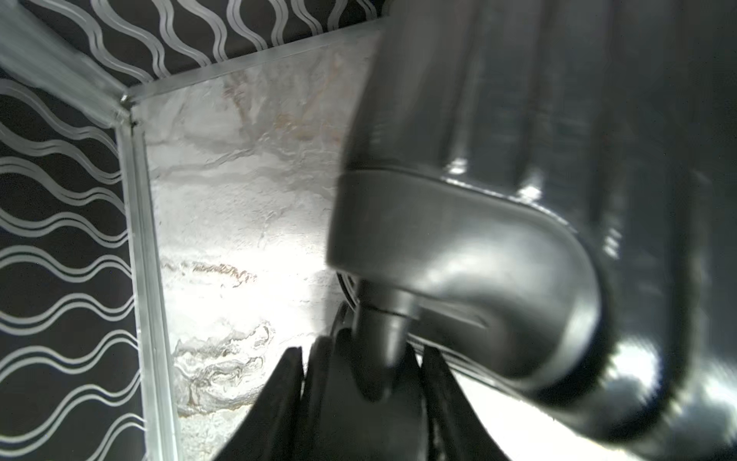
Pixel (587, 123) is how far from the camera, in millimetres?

The camera is 67 mm from pixel (587, 123).

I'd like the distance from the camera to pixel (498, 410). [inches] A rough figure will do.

10 in, roughly.

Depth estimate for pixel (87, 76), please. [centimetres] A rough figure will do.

Estimated at 32 cm.

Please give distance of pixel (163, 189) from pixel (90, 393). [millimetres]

~200 mm

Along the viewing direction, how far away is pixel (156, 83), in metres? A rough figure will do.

Pixel (156, 83) sits about 0.34 m away.

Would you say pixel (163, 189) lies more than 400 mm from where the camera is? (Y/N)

N

